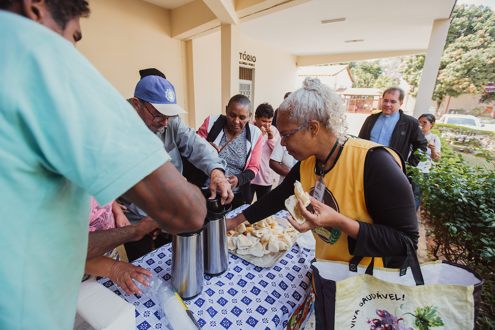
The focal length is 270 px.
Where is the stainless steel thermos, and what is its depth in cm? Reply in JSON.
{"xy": [188, 262], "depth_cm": 81.9}
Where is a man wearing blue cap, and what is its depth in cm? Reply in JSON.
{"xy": [176, 146], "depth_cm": 140.4}
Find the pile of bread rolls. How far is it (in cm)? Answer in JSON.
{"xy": [260, 237], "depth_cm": 115.4}
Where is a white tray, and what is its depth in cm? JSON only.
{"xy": [270, 255], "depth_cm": 104.8}
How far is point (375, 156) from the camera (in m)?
0.861
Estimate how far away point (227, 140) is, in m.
1.768
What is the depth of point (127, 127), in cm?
40.5
